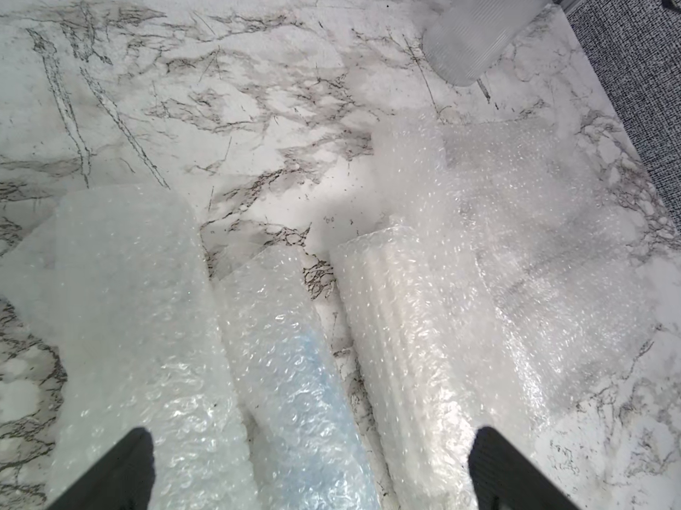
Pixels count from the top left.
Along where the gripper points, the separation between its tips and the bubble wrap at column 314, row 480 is 0.06 m.
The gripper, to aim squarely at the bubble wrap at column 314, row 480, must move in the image down.
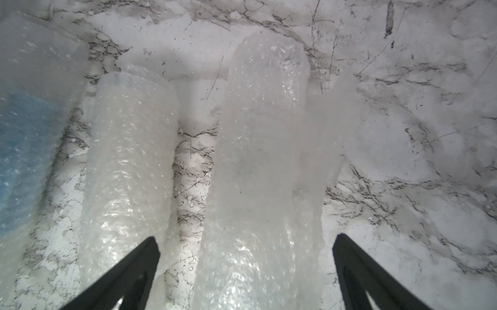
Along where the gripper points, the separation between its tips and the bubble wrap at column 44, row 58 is 0.12 m.
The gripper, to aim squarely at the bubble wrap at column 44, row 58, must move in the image up.
